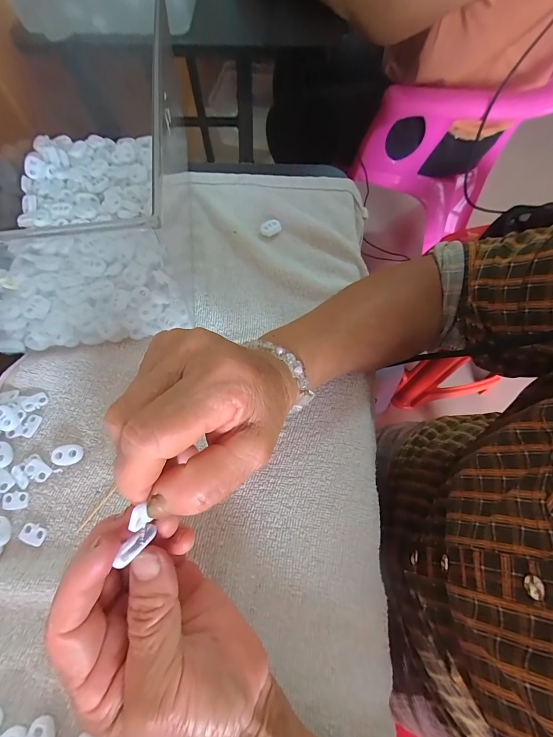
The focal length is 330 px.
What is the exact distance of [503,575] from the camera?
0.21m

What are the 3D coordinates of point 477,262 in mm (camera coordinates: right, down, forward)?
(158, -83, 256)

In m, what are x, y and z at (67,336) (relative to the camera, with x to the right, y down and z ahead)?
(-0.181, -0.028, 0.284)

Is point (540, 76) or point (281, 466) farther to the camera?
point (540, 76)

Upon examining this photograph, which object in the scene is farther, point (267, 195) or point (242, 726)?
point (267, 195)

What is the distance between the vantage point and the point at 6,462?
9.97 inches

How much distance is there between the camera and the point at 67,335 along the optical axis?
0.28 m

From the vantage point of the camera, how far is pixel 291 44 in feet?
1.75

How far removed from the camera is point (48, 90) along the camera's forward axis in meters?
0.50

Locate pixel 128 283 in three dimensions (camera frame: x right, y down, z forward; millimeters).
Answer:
(-135, -77, 298)

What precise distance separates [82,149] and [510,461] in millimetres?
512

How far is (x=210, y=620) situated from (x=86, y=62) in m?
0.72

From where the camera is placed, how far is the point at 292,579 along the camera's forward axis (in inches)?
8.98

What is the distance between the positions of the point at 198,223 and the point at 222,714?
36.7 cm

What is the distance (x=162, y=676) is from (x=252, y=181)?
41.3 centimetres

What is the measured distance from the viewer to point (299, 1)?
1.697ft

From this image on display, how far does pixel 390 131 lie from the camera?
71.6 centimetres

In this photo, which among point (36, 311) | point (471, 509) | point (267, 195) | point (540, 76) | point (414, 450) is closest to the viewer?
point (471, 509)

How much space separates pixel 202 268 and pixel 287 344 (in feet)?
0.54

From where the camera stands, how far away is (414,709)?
0.34 meters

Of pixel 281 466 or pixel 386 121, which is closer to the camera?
pixel 281 466

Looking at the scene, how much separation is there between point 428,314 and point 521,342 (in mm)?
67

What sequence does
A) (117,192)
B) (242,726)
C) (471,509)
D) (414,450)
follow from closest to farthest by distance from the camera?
(242,726) → (471,509) → (117,192) → (414,450)
